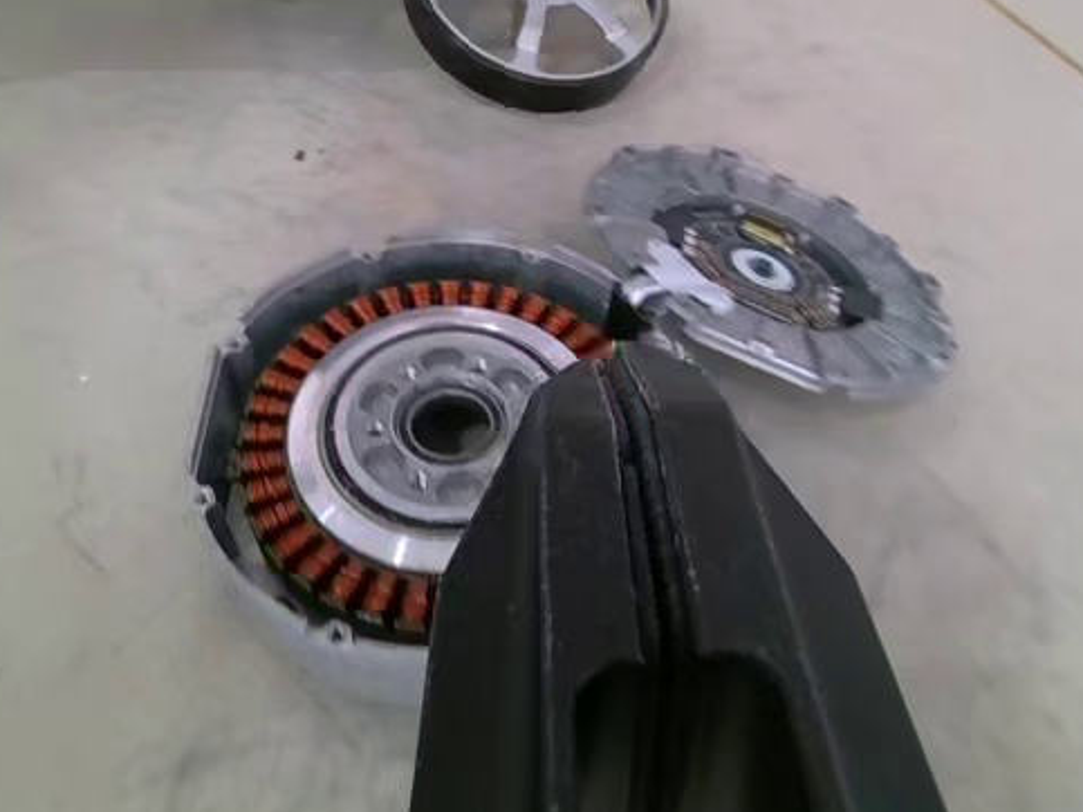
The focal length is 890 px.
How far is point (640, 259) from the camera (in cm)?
19.0
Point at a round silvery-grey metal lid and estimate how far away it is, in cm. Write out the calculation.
Position in the image: (832, 312)
Edge pixels: (588, 193), (955, 350)
Size in pixels = sqrt((955 - 588)**2 + (350 - 193)**2) = 399 px
Actual size ~ 9.1 cm
Distance from the camera = focal length * actual size / size in pixels = 890 * 9.1 / 399 = 20.3 cm
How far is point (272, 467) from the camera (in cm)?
15.9
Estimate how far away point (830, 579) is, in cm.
6.5
